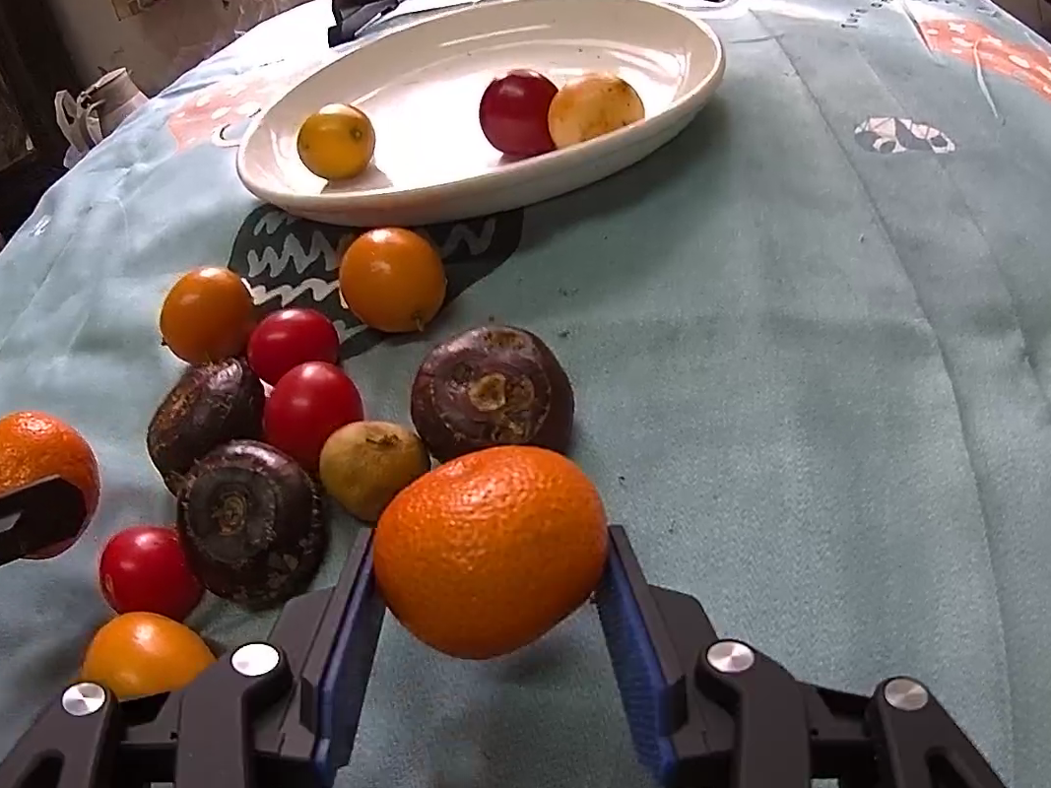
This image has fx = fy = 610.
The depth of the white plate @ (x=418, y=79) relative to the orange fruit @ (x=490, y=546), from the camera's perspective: farther.
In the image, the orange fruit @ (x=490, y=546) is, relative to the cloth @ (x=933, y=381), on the left.
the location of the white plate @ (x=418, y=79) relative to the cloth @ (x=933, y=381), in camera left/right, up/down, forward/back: 172 millimeters left, 201 millimeters up and 221 millimeters forward
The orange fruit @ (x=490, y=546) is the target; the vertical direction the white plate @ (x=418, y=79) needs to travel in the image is down.
